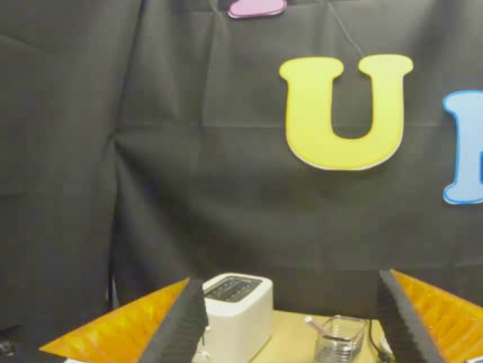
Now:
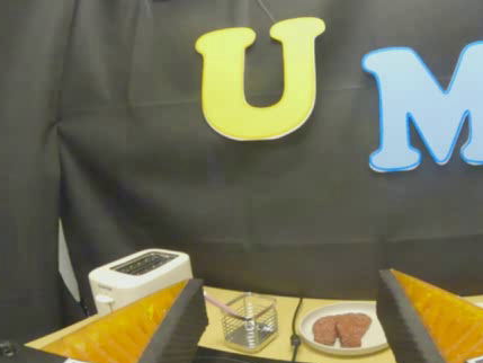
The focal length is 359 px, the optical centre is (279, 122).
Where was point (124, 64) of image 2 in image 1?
[197, 81]
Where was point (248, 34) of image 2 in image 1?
[336, 65]
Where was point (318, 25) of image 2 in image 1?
[406, 63]
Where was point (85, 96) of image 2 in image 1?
[150, 109]
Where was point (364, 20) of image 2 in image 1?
[443, 61]
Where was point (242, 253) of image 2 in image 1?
[314, 277]
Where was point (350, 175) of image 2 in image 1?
[425, 206]
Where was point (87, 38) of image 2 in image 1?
[154, 49]
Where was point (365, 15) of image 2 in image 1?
[445, 56]
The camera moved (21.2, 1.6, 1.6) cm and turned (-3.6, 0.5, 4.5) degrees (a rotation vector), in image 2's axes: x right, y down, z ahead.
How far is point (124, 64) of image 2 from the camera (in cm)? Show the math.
In image 1: (197, 81)
Lens distortion: too large to triangulate
Depth by eye ≈ 103.4 cm
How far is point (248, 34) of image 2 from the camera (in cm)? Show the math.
In image 1: (336, 65)
Lens distortion: too large to triangulate
Depth by eye ≈ 92.5 cm
